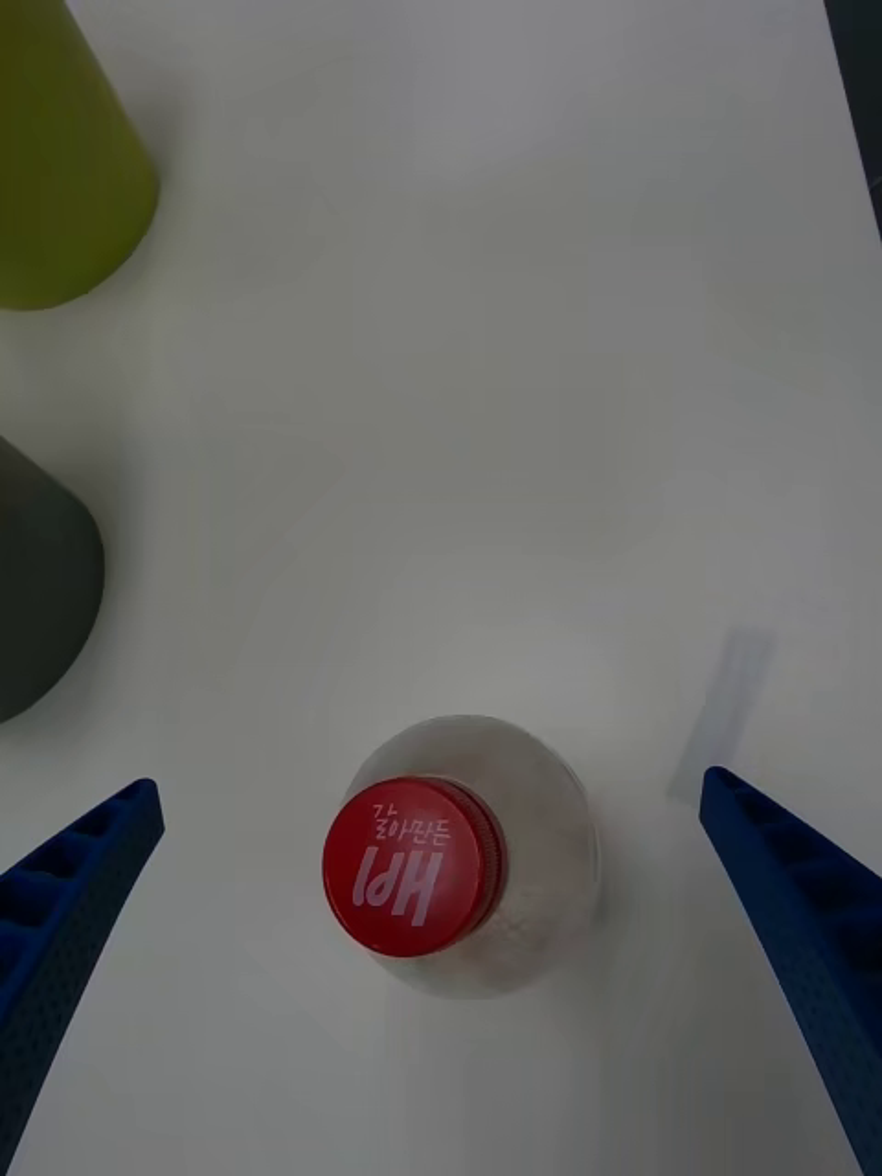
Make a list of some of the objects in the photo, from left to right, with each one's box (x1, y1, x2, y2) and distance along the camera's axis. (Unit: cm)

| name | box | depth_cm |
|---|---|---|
| green cup | [0, 0, 158, 309] | 42.7 |
| dark gray cup | [0, 439, 105, 722] | 36.0 |
| bottle with red cap | [323, 717, 601, 996] | 12.2 |

